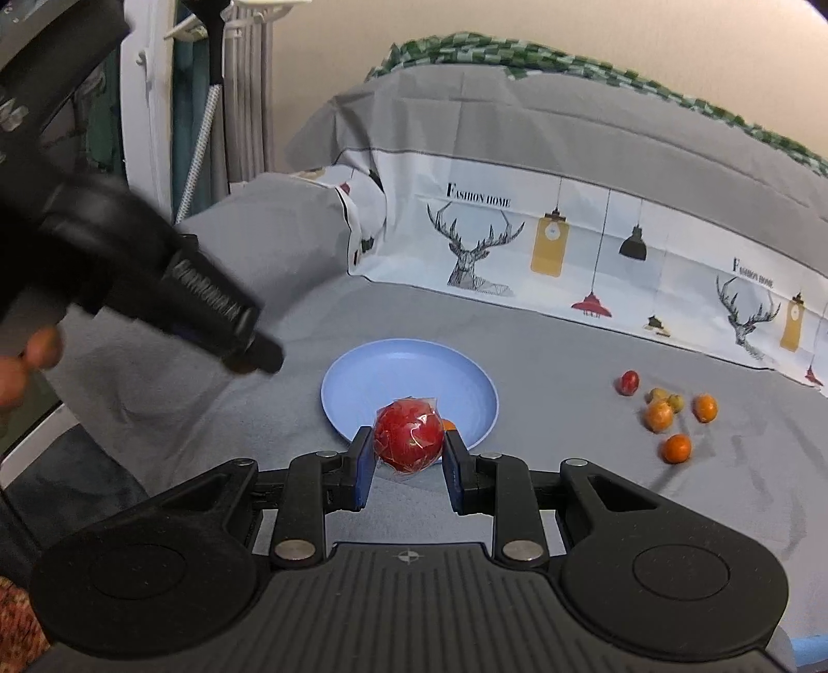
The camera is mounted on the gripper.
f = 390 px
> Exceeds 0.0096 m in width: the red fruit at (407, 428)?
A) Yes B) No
A) Yes
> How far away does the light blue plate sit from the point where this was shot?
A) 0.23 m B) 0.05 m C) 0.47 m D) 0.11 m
C) 0.47 m
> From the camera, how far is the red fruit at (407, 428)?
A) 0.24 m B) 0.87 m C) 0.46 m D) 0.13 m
D) 0.13 m
